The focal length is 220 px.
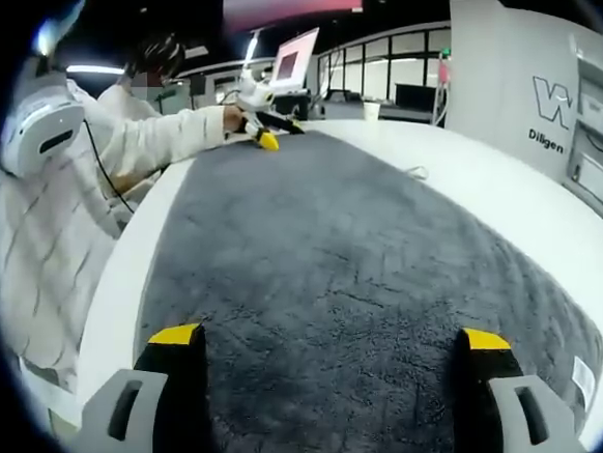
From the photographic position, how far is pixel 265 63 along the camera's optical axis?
191.40 inches

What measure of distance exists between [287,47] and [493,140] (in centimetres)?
242.4

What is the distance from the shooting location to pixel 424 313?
0.374 feet

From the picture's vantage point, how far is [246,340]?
11.1 cm

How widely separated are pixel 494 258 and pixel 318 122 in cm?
78.5

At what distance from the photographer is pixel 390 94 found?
3.654 m

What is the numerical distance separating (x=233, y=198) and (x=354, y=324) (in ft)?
0.672

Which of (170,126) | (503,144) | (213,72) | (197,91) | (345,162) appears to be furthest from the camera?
(213,72)

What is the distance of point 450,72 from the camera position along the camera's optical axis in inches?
67.81

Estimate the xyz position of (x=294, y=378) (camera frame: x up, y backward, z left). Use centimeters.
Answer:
(-7.6, -9.1, 0.5)

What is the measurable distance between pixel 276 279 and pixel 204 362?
0.076 meters

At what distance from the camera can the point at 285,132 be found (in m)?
0.615

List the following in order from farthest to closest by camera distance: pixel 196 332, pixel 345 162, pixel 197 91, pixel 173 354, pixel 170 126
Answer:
pixel 197 91, pixel 170 126, pixel 345 162, pixel 196 332, pixel 173 354

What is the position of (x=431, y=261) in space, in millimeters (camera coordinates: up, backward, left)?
(-28, -151, -103)

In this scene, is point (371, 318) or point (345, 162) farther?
point (345, 162)

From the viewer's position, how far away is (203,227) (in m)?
0.211

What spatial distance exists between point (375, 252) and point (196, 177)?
1.031 ft

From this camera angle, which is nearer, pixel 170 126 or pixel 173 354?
pixel 173 354

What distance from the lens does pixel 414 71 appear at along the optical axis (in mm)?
2818

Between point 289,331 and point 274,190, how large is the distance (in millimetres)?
189

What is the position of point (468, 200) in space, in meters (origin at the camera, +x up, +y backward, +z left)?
(0.037, -0.236, -0.229)

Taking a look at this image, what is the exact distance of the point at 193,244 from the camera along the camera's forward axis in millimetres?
189

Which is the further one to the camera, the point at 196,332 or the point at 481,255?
the point at 481,255
